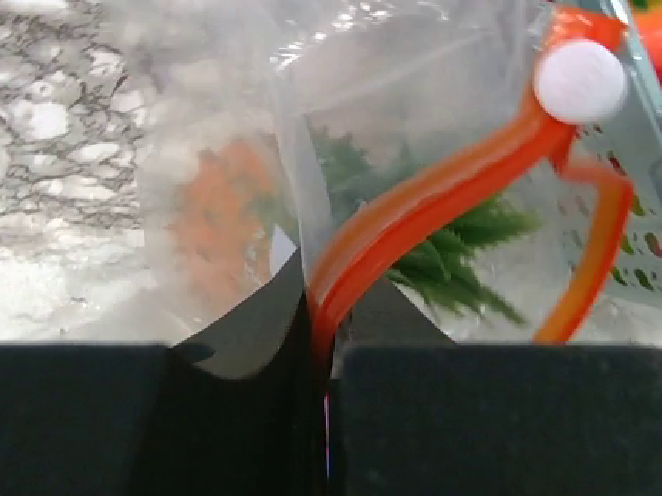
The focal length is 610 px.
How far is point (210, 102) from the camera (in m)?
0.360
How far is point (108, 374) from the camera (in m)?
0.032
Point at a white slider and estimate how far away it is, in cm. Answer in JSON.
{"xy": [580, 79], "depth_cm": 11.3}
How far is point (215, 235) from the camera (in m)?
0.352
